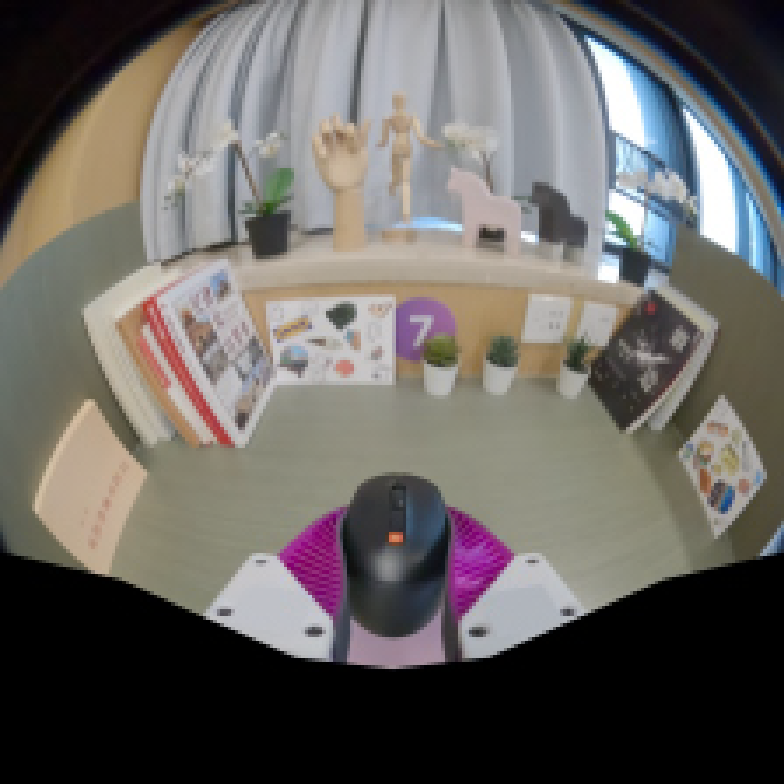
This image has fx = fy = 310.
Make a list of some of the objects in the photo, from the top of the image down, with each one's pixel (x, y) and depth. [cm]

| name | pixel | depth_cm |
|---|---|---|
| wooden hand model | [337, 148] | 36.6 |
| wooden mannequin figure | [400, 155] | 45.9 |
| pink horse figurine | [481, 208] | 44.7 |
| small potted succulent | [267, 222] | 42.7 |
| purple round sign | [418, 320] | 48.7 |
| book | [204, 327] | 34.6 |
| sticker sheet | [334, 341] | 49.5 |
| small potted succulent | [439, 351] | 47.1 |
| small potted succulent | [502, 358] | 48.2 |
| small potted succulent | [575, 369] | 48.6 |
| book | [166, 404] | 35.0 |

